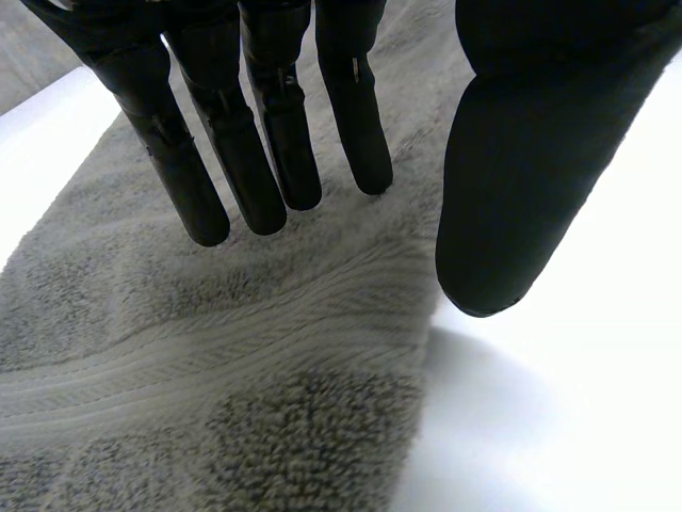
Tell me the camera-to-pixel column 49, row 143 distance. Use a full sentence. Pixel column 49, row 143 appears at a camera distance of 16.9 inches.
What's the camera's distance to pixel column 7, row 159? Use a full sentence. Pixel column 7, row 159 is at a depth of 17.3 inches.
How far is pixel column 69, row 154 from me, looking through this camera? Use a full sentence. In this image, the depth of pixel column 69, row 154 is roughly 15.3 inches.
